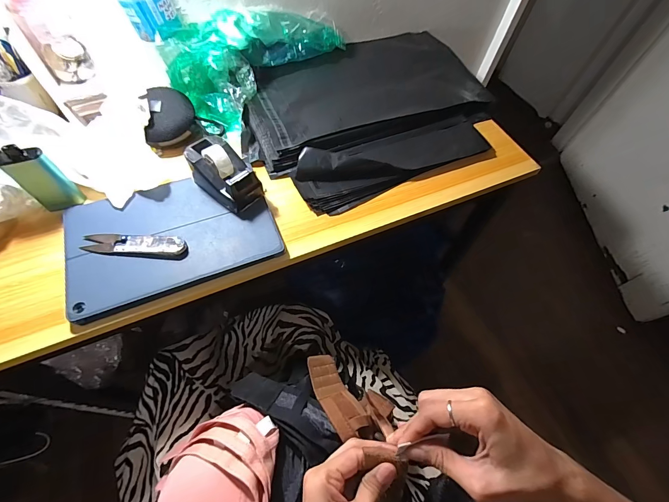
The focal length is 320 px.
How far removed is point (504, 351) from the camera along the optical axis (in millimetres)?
1019

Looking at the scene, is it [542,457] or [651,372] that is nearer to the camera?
[542,457]

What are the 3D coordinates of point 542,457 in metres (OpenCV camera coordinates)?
(0.150, 0.149, 0.233)

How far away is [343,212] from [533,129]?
1602 millimetres

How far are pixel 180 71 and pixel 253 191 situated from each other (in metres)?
0.219

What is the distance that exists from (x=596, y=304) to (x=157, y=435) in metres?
1.320

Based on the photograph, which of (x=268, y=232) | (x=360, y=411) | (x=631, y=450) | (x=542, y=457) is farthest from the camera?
(x=631, y=450)

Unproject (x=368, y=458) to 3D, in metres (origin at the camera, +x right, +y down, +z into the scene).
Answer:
(0.029, 0.176, 0.273)

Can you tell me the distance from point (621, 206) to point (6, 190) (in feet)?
5.258

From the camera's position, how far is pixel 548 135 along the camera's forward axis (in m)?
1.539

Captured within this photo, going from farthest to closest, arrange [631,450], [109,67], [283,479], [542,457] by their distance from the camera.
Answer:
[631,450] → [109,67] → [283,479] → [542,457]

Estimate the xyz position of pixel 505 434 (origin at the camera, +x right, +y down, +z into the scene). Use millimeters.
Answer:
(122, 131, 231)

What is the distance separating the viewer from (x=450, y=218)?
2.182 ft

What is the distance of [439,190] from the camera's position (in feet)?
1.556

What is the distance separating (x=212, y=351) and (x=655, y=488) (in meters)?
1.238

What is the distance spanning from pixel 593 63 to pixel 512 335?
3.619ft

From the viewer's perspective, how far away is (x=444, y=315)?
109.4cm

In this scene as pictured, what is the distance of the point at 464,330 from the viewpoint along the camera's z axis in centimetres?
107.0

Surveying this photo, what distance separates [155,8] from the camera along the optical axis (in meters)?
0.414

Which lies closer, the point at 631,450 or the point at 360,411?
the point at 360,411

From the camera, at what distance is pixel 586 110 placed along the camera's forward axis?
4.277ft

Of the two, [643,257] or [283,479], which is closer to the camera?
[283,479]

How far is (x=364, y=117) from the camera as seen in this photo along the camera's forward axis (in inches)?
21.03
